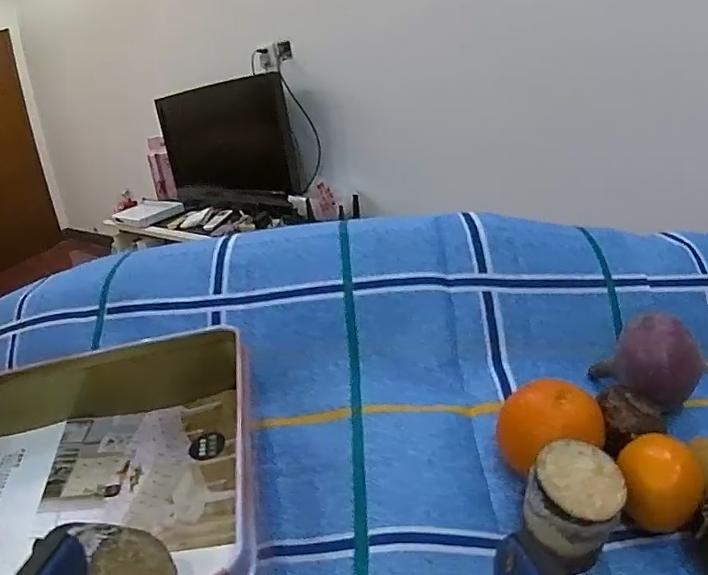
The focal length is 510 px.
Range to point [71, 218] (m)? A rough figure will do.
Answer: About 3.7 meters.
what is distance of point [471, 96] to the camera
(in m) A rough figure will do.
Answer: About 1.3 meters.
Is point [660, 370] nearer than 0.09 meters to the camera or not?
Answer: No.
Next, the distance between point [155, 93] and point [71, 218]. (in m) A rough figure will do.
Answer: About 2.0 meters.
